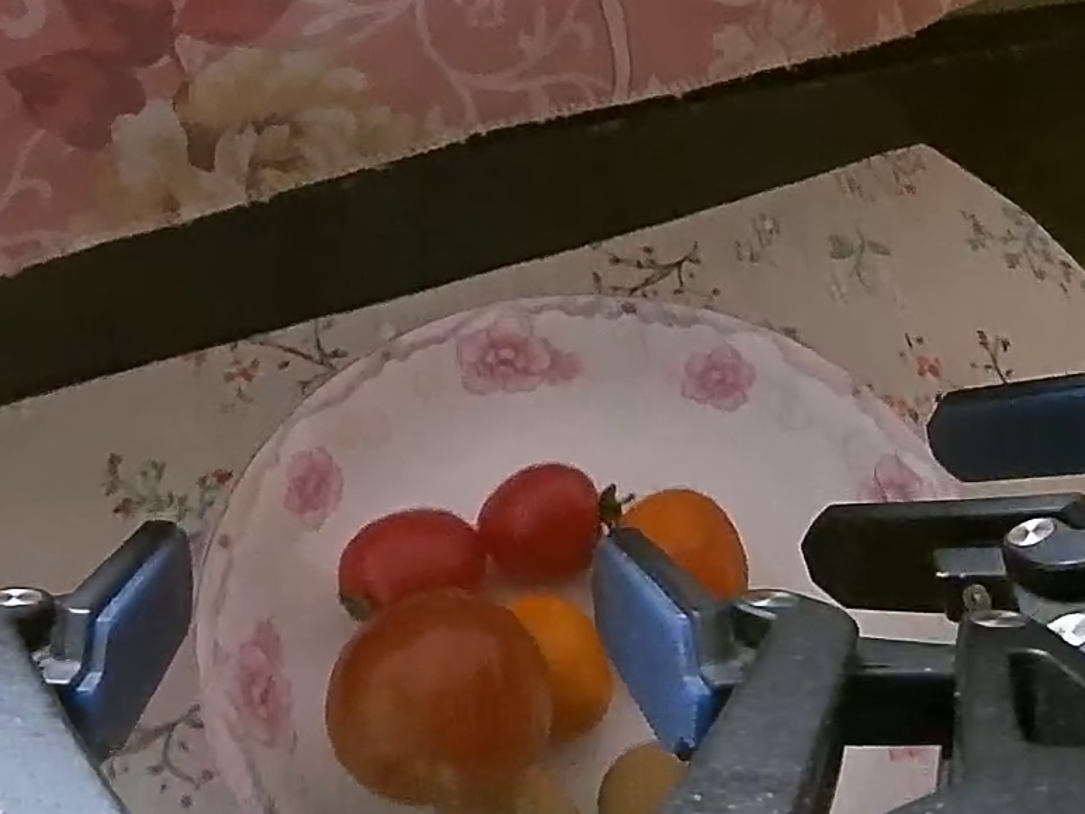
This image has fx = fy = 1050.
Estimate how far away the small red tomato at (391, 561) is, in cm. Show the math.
Physical size: about 3.4 cm
Edges: (339, 576), (478, 538)
Size in pixels = sqrt((478 - 339)^2 + (576 - 538)^2) = 144 px
Distance = focal length * physical size / size in pixels = 1050 * 3.4 / 144 = 24.8 cm
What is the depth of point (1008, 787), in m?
0.06
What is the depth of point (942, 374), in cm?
29.9
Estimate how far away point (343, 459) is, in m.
0.27
